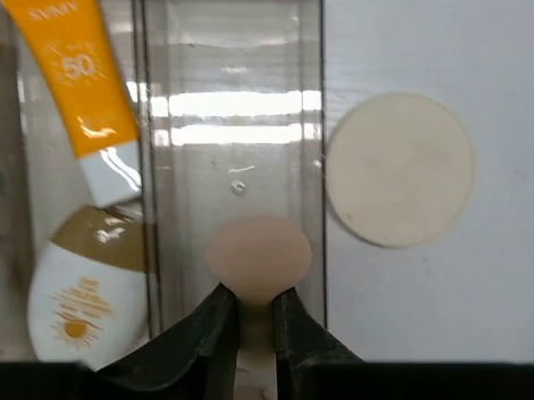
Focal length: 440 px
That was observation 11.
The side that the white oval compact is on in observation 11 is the right.
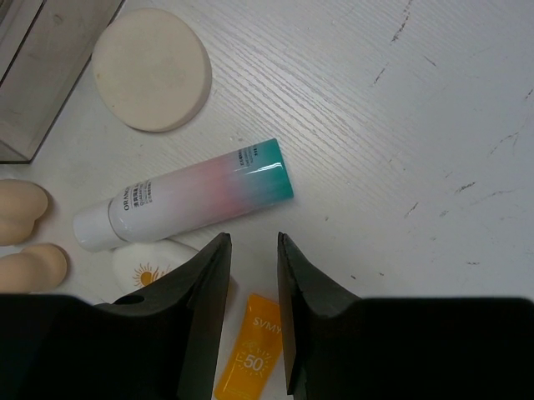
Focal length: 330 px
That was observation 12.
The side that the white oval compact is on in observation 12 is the left.
